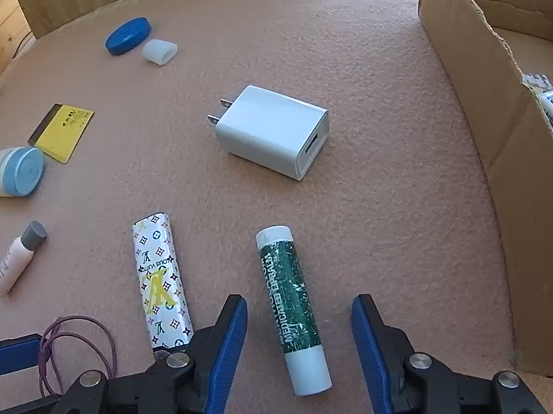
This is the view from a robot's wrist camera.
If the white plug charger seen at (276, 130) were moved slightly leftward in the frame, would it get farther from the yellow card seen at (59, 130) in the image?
No.
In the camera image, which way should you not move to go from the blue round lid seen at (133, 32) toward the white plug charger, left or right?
Left.
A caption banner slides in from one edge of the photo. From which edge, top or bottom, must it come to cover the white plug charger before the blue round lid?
Bottom.
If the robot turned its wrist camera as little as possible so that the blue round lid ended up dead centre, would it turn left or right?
Left.
